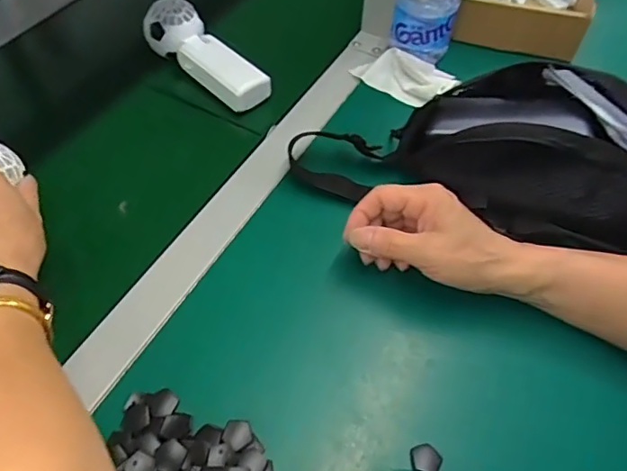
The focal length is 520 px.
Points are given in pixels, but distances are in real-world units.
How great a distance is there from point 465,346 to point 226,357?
17.0 cm

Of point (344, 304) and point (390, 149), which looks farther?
point (390, 149)

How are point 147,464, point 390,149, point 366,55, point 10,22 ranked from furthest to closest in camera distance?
point 10,22
point 366,55
point 390,149
point 147,464

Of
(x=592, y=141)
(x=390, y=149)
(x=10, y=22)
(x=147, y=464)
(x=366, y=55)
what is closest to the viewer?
(x=147, y=464)

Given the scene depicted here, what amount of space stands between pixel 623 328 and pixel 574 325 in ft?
0.10

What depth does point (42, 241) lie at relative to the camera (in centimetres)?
34.2

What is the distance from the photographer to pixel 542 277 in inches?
14.23

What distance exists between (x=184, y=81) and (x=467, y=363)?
402mm

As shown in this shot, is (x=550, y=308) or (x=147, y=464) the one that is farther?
(x=550, y=308)

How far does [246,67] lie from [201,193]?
0.14 m

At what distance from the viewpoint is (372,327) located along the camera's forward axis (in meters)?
0.39

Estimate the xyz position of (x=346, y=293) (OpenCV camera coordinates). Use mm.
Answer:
(26, 44, 406)

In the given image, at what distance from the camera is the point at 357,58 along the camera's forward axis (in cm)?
57.6

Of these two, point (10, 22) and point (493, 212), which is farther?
point (10, 22)

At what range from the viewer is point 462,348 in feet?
1.23

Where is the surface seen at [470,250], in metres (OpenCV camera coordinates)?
(0.107, 0.010, 0.359)

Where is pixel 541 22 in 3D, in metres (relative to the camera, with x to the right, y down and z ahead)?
(0.249, -0.233, 0.566)

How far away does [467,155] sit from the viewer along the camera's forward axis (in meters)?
0.42

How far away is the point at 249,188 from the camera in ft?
1.57

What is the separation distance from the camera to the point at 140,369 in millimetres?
356

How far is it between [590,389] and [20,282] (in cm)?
37.2

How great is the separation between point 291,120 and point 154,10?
0.632 ft

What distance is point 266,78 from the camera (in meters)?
0.51
